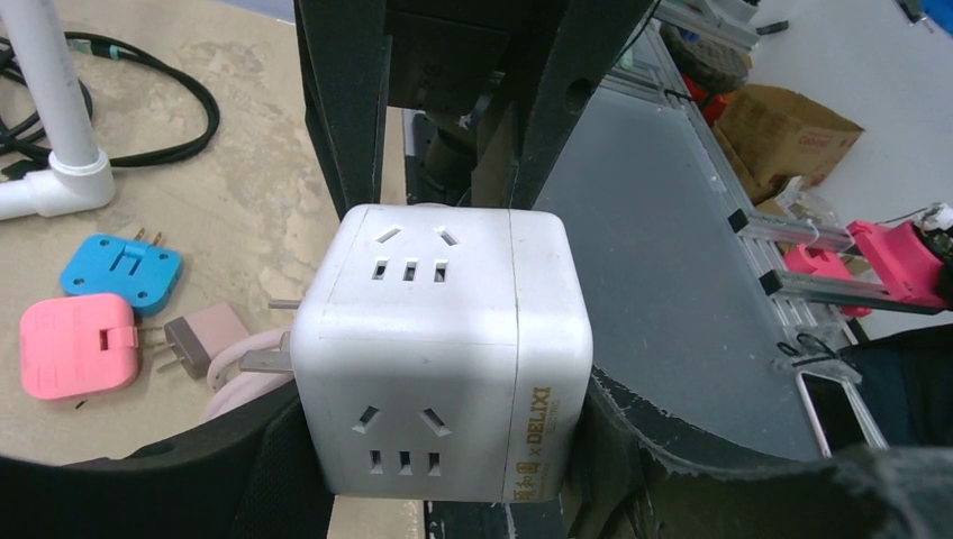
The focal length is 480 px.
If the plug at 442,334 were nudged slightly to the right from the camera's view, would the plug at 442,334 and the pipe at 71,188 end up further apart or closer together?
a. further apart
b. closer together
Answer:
a
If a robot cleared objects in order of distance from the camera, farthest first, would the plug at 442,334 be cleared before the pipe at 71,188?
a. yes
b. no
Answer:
b
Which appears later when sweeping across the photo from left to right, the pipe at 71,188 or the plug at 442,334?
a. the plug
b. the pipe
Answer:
a
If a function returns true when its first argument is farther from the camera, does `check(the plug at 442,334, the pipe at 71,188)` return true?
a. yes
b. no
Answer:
b
